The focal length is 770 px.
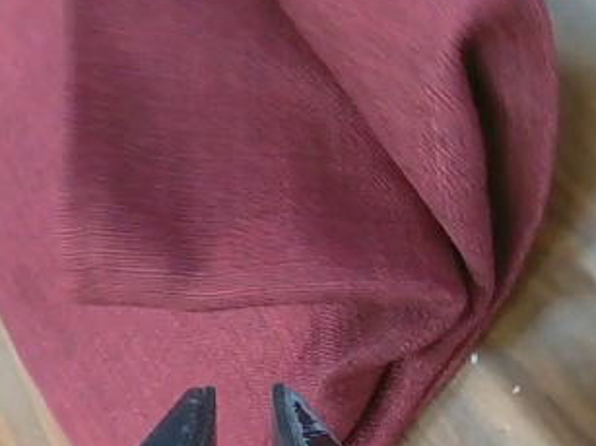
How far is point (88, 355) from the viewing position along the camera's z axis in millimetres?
277

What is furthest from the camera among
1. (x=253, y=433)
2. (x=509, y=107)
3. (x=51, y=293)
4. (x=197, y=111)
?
(x=51, y=293)

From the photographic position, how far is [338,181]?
162 mm

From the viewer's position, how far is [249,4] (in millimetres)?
172

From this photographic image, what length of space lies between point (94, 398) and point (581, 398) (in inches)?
7.05

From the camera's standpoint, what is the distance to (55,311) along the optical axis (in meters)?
0.290

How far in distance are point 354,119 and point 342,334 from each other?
0.049 m

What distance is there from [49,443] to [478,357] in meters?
0.225

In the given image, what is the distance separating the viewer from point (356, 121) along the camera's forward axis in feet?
0.548

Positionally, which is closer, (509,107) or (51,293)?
(509,107)

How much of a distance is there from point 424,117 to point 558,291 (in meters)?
0.052

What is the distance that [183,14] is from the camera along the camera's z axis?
169 mm

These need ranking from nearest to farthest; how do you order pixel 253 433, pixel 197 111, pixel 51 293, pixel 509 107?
pixel 509 107
pixel 197 111
pixel 253 433
pixel 51 293

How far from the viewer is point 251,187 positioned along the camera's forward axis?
0.516 feet

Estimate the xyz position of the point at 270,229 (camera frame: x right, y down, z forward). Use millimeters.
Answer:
(-6, 2, 153)

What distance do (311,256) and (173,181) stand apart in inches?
1.26

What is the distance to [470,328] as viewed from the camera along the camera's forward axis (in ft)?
0.551

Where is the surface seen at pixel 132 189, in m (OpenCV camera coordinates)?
(-0.033, -0.007, 0.151)

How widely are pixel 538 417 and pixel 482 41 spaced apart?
84mm

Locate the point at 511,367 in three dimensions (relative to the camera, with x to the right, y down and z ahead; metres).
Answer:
(0.048, 0.033, 0.172)

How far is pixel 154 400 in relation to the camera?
0.252 m

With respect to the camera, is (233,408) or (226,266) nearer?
(226,266)

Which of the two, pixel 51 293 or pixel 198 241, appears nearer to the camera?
pixel 198 241
